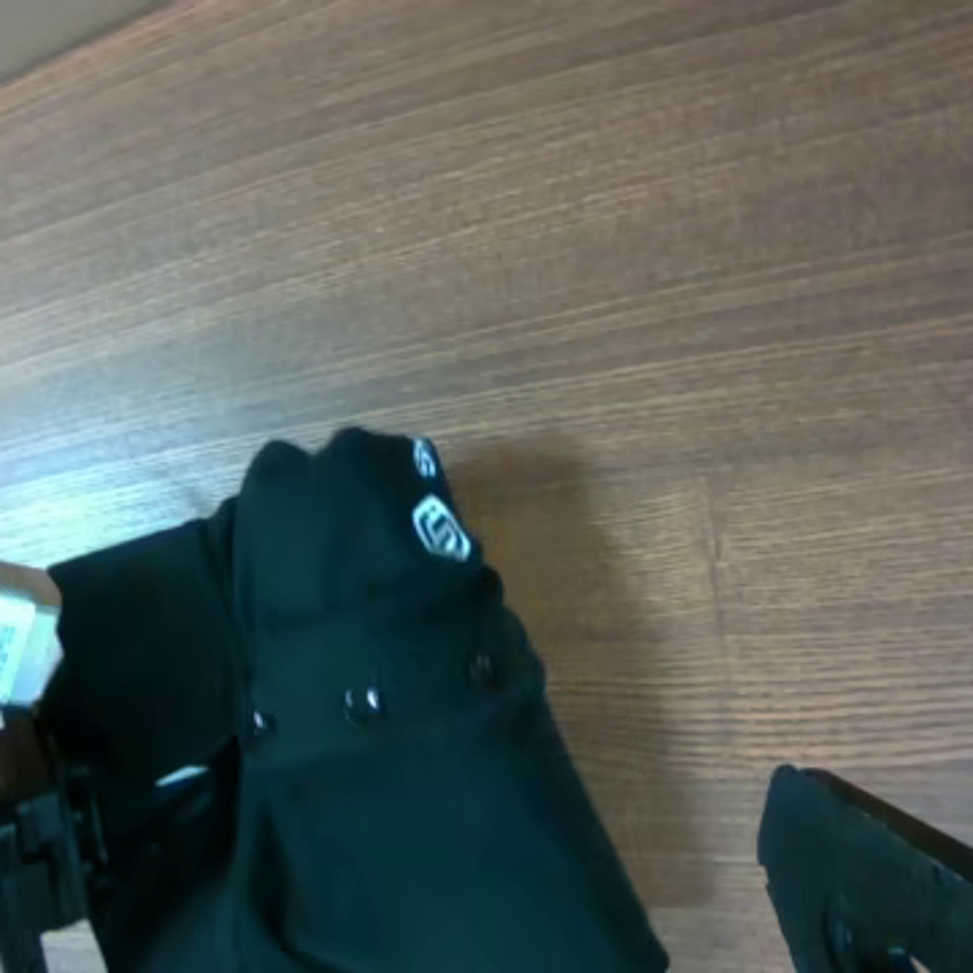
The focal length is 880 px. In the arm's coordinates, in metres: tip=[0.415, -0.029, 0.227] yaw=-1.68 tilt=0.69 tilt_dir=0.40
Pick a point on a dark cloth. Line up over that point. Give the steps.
Dark cloth: pixel (287, 644)
Where the gripper would land: (612, 680)
Gap right in the image ~ -0.079 m
Gap up in the image ~ 0.013 m
Image right, in the arm's axes = (cos(yaw), sin(yaw)) = (cos(-1.68), sin(-1.68)) = (-0.109, -0.994)
Image up, in the arm's axes = (-sin(yaw), cos(yaw)) = (0.994, -0.109)
Move = gap right * image right + gap up * image up = -0.079 * (-0.109, -0.994) + 0.013 * (0.994, -0.109) = (0.022, 0.077) m
Target = tip + move = (0.415, -0.029) + (0.022, 0.077) = (0.437, 0.048) m
Distance to move = sqrt(0.022**2 + 0.077**2) = 0.080 m
Already lined up (within 0.02 m)? 0.080 >= 0.02, so no
